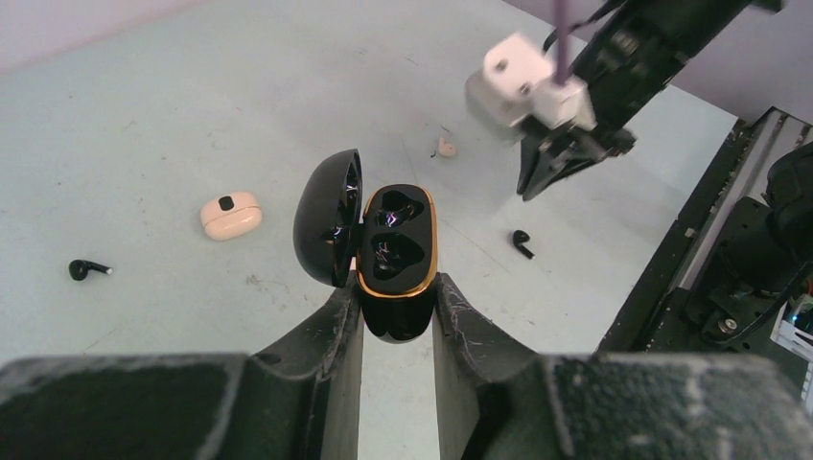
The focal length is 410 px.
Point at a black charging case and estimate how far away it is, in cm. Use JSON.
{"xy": [387, 237], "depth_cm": 12.6}
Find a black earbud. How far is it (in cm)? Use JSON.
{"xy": [80, 267], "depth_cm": 35.3}
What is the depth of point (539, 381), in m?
0.041
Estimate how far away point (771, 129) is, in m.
0.549
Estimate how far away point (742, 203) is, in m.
0.459
